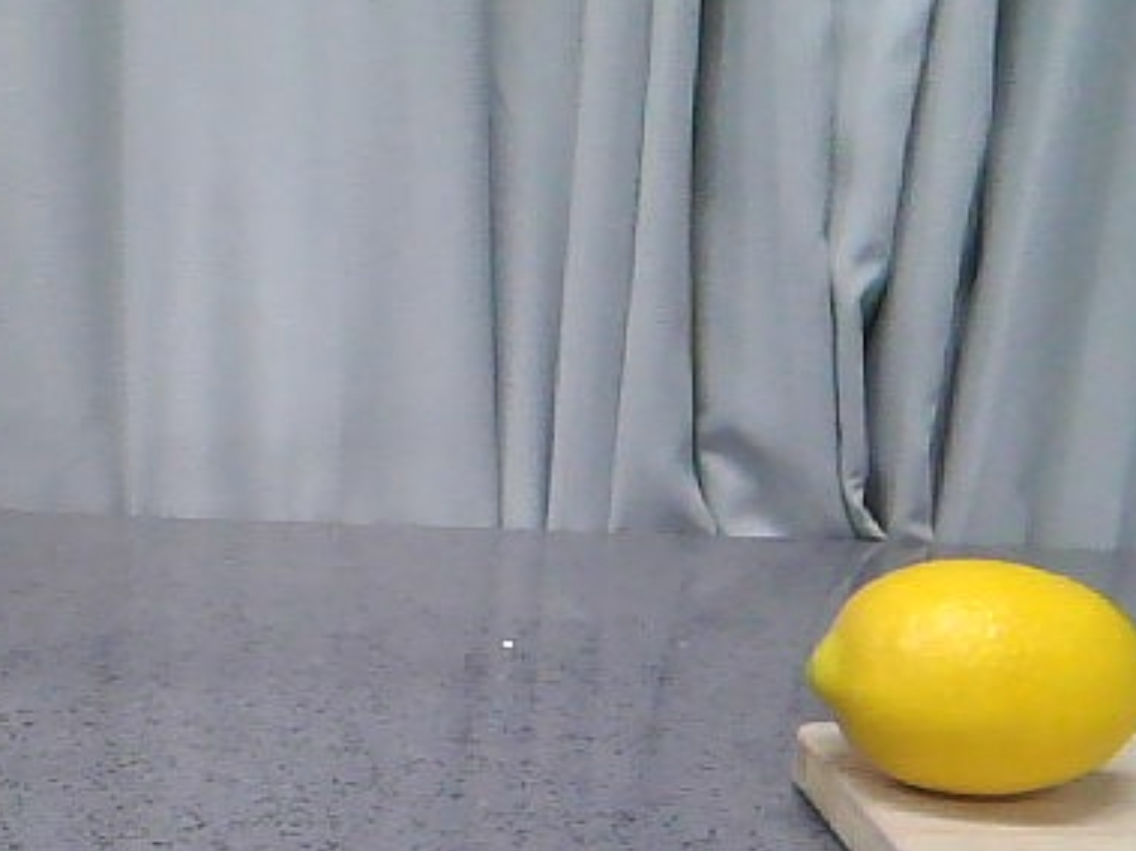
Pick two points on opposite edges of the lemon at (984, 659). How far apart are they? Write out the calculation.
Physical span ~ 6.4 cm
Endpoints: (984, 558), (984, 795)
Apparent span = 795 - 558 = 237 px
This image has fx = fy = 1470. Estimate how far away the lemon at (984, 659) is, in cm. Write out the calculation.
Distance = focal length * physical span / apparent span = 1470 * 6.4 / 237 = 39.7 cm
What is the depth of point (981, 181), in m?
0.74
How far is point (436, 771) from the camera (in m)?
0.46
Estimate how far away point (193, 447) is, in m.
0.77
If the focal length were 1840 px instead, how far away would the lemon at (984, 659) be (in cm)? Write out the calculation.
Distance = focal length * physical span / apparent span = 1840 * 6.4 / 237 = 49.7 cm
